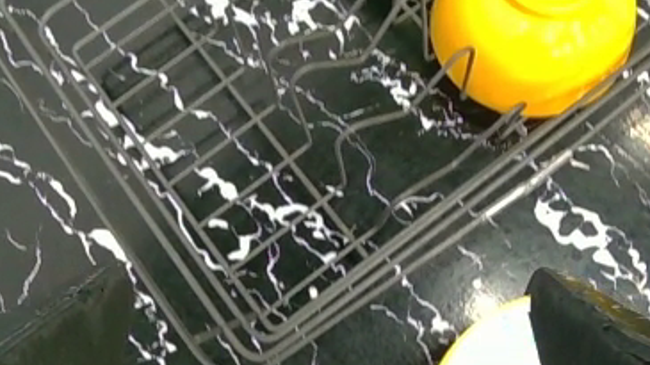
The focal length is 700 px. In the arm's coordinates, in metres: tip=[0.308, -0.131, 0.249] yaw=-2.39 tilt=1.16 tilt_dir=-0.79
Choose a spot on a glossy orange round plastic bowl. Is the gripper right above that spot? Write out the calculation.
Glossy orange round plastic bowl: at (535, 6)
Going straight down, the gripper lands at: (363, 355)
Offset right in the picture ≈ 0.085 m
Offset up in the picture ≈ 0.158 m
Picture right, in the arm's axes = (cos(yaw), sin(yaw)) = (cos(-2.39), sin(-2.39)) = (-0.731, -0.683)
Picture up, in the arm's axes = (-sin(yaw), cos(yaw)) = (0.683, -0.731)
Move = offset right * picture right + offset up * picture up = 0.085 * (-0.731, -0.683) + 0.158 * (0.683, -0.731) = (0.046, -0.174) m
Target = tip + move = (0.308, -0.131) + (0.046, -0.174) = (0.354, -0.305) m
Distance to move = sqrt(0.046^2 + (-0.174)^2) = 0.180 m
Lined up (within 0.02 m)? 0.180 >= 0.02, so no
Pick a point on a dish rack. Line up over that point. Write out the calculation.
Dish rack: at (241, 95)
Going straight down, the gripper lands at: (363, 355)
Offset right in the picture ≈ -0.073 m
Offset up in the picture ≈ 0.150 m
Picture right, in the arm's axes = (cos(yaw), sin(yaw)) = (cos(-2.39), sin(-2.39)) = (-0.731, -0.683)
Picture up, in the arm's axes = (-sin(yaw), cos(yaw)) = (0.683, -0.731)
Move = offset right * picture right + offset up * picture up = -0.073 * (-0.731, -0.683) + 0.150 * (0.683, -0.731) = (0.156, -0.060) m
Target = tip + move = (0.308, -0.131) + (0.156, -0.060) = (0.464, -0.191) m
Distance to move = sqrt(0.156^2 + (-0.060)^2) = 0.167 m
Lined up already (within 0.02 m)? 0.167 >= 0.02, so no
